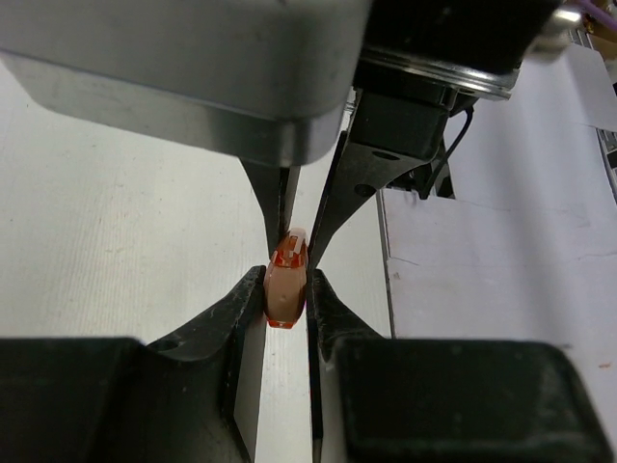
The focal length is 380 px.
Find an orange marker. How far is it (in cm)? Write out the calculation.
Location: (285, 274)
Edge pixels: (265, 277), (306, 279)
Size in the image = √((306 - 265)² + (279 - 277)²) = 41 px
Real size ≈ 1.4 cm
Depth = focal length · real size / size in the image = 380 · 1.4 / 41 = 13.0 cm
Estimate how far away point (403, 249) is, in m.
0.453
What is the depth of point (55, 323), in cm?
30.8
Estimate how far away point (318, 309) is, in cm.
9.9
